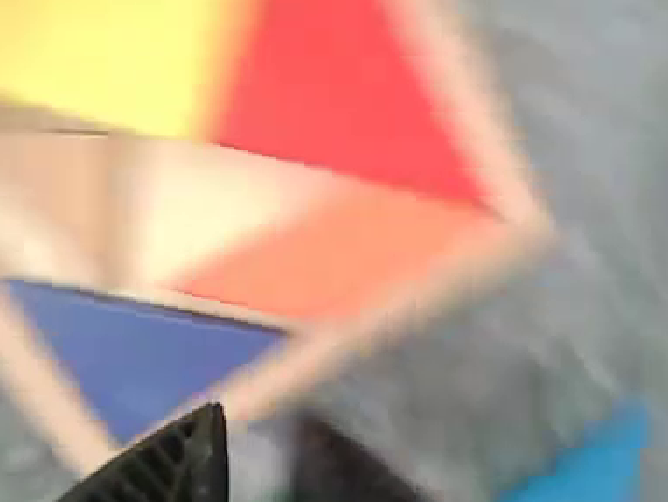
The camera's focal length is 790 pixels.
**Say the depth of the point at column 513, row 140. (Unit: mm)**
Somewhere near 188 millimetres.

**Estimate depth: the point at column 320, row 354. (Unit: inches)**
Its depth is about 7.2 inches.

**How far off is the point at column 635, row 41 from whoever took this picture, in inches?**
The point at column 635, row 41 sits about 7.5 inches away.

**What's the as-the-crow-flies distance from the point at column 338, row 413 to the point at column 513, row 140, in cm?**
Just about 7.7 centimetres.

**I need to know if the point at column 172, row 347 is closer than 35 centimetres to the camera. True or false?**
true

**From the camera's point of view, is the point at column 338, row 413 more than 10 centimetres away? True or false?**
true

